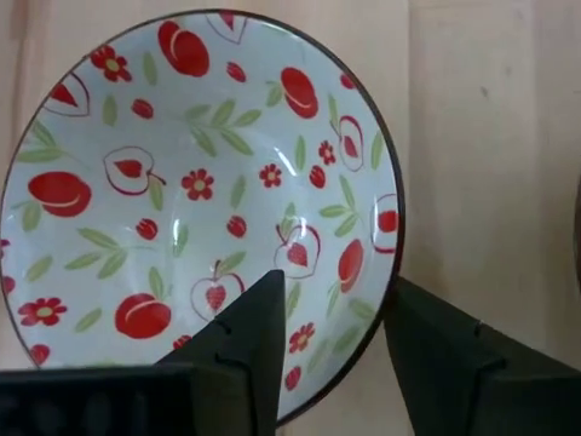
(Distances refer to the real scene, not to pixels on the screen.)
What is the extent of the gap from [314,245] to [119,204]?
0.082 m

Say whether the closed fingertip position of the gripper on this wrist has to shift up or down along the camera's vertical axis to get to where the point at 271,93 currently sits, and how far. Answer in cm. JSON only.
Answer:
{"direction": "up", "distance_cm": 6.4}

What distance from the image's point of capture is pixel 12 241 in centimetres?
14.1

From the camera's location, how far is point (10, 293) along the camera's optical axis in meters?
0.137

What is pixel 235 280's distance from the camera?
16.1 centimetres

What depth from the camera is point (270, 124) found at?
0.486 feet

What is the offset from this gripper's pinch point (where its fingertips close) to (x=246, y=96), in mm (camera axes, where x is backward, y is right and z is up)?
(-36, -30, 65)

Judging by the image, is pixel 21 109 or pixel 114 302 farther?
pixel 21 109

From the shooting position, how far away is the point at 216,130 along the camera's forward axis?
0.515ft

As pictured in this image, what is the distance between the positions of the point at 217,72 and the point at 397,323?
0.348 ft

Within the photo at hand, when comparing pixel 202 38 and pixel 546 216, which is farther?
pixel 546 216

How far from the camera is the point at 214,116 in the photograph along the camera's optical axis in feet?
0.505

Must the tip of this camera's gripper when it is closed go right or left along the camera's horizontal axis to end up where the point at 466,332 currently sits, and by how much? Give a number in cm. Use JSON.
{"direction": "right", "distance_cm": 1.9}

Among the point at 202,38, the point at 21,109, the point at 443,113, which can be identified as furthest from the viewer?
the point at 21,109

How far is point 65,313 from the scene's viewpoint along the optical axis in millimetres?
144

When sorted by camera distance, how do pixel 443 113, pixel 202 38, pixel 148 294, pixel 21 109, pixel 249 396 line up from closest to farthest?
pixel 249 396 → pixel 202 38 → pixel 148 294 → pixel 443 113 → pixel 21 109

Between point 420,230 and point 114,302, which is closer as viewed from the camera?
point 114,302

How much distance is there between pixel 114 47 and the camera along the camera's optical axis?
137 millimetres

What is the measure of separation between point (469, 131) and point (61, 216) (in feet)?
0.597

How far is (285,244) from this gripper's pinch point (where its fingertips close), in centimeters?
5.0

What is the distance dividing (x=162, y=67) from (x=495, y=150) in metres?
0.150

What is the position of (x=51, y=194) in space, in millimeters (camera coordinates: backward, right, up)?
(-150, -90, 9)

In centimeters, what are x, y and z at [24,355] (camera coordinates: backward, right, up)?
(-19.9, -13.4, -6.9)

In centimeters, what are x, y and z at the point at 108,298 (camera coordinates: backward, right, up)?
(-15.4, -7.1, -3.1)

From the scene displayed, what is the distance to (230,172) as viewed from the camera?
6.40 inches

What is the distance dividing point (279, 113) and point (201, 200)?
5.1 centimetres

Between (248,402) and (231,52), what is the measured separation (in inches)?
4.49
